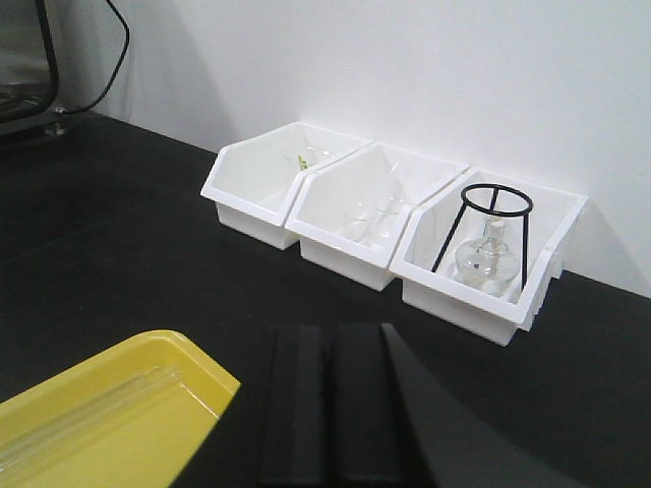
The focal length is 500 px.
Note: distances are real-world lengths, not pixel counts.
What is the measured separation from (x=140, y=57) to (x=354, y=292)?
74.1 centimetres

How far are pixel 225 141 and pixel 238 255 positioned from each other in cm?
38.5

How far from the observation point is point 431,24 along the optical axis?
2.255ft

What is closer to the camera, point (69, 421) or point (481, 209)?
point (69, 421)

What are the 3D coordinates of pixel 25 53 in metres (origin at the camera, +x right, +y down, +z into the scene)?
(-0.580, -0.339, 0.979)

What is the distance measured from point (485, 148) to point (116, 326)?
1.735 ft

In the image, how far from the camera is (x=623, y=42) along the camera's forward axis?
572 mm

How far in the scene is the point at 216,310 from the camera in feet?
1.947

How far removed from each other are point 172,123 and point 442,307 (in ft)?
2.470

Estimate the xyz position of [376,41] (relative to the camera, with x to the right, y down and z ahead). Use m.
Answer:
(0.074, -0.275, 0.741)

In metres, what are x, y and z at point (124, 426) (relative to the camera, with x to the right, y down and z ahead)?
(-0.179, 0.176, 0.450)

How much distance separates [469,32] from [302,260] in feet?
1.230

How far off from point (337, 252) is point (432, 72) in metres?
0.293

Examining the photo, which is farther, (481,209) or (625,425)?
(481,209)

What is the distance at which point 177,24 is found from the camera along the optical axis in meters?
0.962

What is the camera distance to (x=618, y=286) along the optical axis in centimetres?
67.7

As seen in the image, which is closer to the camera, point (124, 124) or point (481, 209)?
point (481, 209)

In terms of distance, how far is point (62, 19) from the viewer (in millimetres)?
1152

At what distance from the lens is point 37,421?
1.442 ft

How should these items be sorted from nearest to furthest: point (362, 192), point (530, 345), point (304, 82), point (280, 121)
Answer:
point (530, 345), point (362, 192), point (304, 82), point (280, 121)

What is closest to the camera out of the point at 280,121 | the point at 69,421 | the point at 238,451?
the point at 238,451

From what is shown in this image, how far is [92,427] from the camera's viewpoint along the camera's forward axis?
0.448 m

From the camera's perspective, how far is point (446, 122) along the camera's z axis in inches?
28.70
